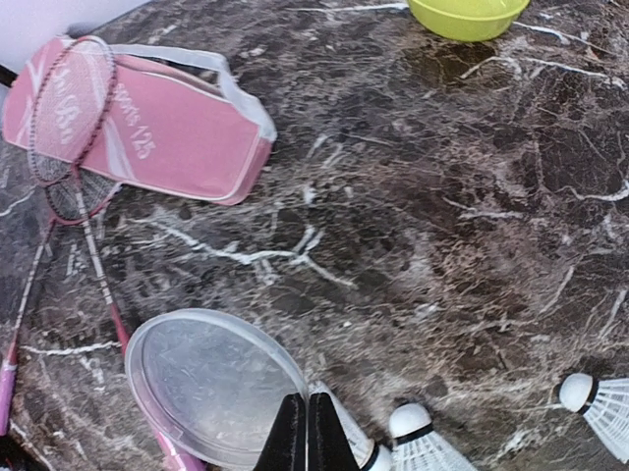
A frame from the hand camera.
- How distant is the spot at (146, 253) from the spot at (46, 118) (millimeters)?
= 319
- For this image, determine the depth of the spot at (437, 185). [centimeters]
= 22.7
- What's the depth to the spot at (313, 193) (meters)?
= 0.254
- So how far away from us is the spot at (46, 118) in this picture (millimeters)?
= 381
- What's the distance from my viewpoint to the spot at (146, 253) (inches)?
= 11.6
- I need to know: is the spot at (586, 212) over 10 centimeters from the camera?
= yes
